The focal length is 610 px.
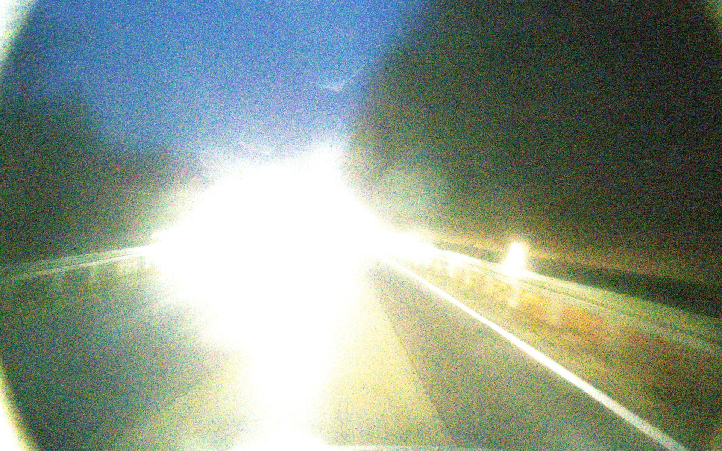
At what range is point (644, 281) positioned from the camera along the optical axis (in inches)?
342

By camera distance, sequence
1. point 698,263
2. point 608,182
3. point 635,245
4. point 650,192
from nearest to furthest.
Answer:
point 698,263 → point 635,245 → point 650,192 → point 608,182

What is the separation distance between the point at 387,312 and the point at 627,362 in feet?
15.0

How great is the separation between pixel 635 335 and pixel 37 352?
715cm

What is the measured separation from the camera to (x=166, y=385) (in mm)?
5746

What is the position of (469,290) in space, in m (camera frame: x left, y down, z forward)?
(-2.30, 1.46, 13.64)

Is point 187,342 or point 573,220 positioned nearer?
point 187,342

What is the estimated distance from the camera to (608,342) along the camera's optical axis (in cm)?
753

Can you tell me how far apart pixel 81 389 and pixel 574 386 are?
475 centimetres

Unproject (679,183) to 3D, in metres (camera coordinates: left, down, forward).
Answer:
(-5.72, -0.66, 11.10)

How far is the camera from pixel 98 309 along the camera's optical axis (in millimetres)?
10657

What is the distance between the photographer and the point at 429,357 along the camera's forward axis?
687 cm

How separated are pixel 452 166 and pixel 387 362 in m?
32.3

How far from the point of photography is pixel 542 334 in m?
8.15

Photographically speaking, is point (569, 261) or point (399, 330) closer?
point (399, 330)

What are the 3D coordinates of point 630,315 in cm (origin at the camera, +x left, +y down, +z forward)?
(-292, 99, 675)

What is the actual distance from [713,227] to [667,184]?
310 centimetres

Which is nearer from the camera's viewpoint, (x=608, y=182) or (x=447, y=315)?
(x=447, y=315)

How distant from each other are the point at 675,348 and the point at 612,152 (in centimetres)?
1203

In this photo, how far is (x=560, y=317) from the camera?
31.2ft

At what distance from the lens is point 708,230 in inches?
337

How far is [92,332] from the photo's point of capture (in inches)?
320

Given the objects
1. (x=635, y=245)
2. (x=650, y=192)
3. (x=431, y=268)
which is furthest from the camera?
(x=431, y=268)
